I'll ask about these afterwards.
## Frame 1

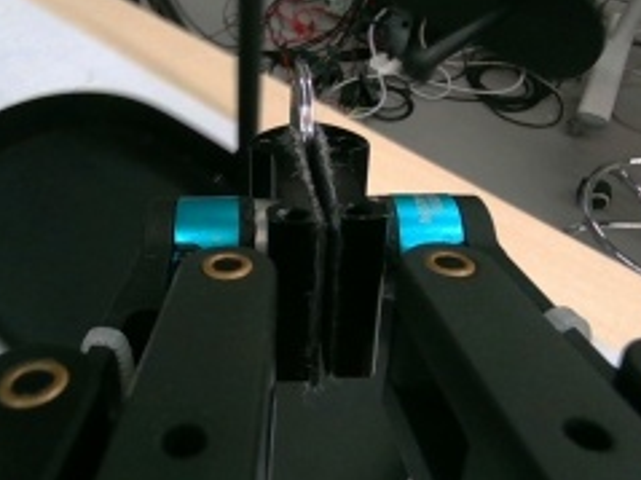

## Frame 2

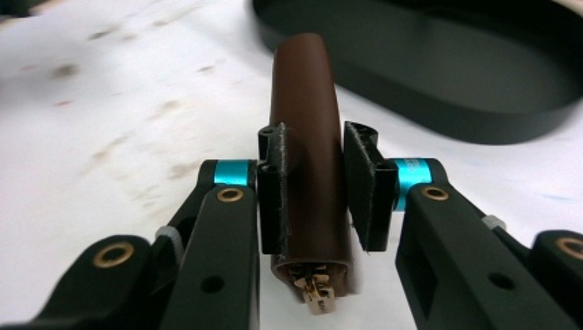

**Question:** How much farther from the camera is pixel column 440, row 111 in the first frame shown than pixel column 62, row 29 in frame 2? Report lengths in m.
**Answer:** 1.139

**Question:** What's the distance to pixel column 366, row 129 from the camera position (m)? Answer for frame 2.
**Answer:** 0.107

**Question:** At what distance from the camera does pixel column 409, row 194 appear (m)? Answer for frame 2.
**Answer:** 0.078

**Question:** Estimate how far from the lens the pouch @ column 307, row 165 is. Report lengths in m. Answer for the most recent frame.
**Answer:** 0.113

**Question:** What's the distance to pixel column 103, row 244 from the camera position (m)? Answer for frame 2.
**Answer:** 0.061

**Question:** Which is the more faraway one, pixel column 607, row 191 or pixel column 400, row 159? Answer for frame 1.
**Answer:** pixel column 607, row 191

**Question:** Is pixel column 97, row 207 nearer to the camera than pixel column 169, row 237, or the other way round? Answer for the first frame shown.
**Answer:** pixel column 169, row 237

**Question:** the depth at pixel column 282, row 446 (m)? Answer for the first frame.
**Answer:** 0.257

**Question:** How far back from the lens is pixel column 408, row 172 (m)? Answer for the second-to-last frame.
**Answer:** 0.394

